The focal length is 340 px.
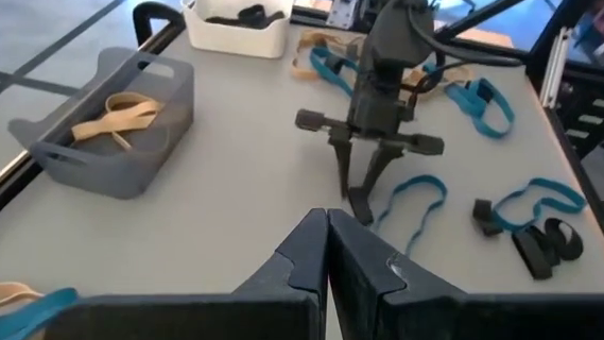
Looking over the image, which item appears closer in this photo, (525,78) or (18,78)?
(525,78)

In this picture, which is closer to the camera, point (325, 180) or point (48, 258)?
point (48, 258)

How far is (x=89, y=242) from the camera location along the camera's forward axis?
0.357 metres

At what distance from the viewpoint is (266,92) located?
1.875 ft

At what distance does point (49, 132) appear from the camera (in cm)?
39.1

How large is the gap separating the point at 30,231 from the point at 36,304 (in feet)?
0.359

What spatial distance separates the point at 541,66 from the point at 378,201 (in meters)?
0.492

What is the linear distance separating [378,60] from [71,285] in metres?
0.373

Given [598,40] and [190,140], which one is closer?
[190,140]

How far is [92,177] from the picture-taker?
374 millimetres

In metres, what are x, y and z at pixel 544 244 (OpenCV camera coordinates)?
(0.284, 0.088, 0.408)

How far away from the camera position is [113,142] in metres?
0.447

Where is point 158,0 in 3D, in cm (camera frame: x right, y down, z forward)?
(-112.0, -132.2, 262.3)

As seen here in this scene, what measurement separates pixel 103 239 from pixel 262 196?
18.1 cm

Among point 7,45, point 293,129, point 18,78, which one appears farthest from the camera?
point 7,45

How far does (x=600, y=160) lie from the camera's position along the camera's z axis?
1651 millimetres

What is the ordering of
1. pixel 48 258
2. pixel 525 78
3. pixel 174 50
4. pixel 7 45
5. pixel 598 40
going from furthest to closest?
pixel 598 40
pixel 7 45
pixel 525 78
pixel 174 50
pixel 48 258

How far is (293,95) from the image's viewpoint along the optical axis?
1.886 ft

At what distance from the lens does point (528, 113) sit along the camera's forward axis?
0.618 m

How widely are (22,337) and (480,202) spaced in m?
0.486

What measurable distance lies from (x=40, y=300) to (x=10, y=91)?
2.005m

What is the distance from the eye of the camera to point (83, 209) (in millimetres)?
383

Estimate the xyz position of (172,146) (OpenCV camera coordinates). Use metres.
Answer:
(-0.172, -0.032, 0.452)
